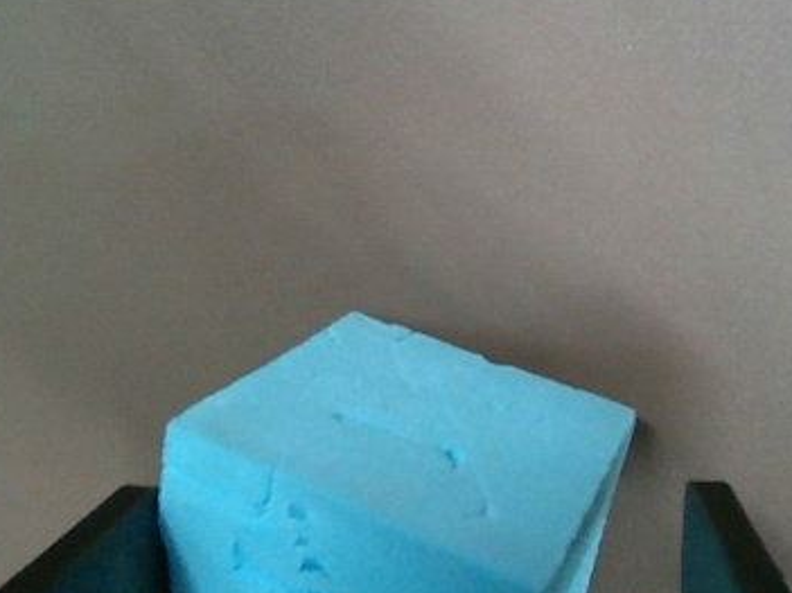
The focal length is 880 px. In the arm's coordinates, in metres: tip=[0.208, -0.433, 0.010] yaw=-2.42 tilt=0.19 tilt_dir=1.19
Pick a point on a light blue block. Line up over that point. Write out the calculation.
Light blue block: at (386, 546)
Where the gripper would land: (428, 524)
Offset right in the image ≈ 0.004 m
Offset up in the image ≈ 0.019 m, after correcting for the viewing angle (in raw pixels, the point is below the landing spot)
Image right, in the arm's axes = (cos(yaw), sin(yaw)) = (cos(-2.42), sin(-2.42)) = (-0.751, -0.661)
Image up, in the arm's axes = (-sin(yaw), cos(yaw)) = (0.661, -0.751)
Move = offset right × image right + offset up × image up = 0.004 × (-0.751, -0.661) + 0.019 × (0.661, -0.751) = (0.010, -0.017) m
Target = tip + move = (0.208, -0.433) + (0.010, -0.017) = (0.218, -0.450) m
Distance to move = √(0.010² + (-0.017)²) = 0.01972 m
Lined up to begin with (within 0.02 m)? 0.01972 < 0.02, so yes
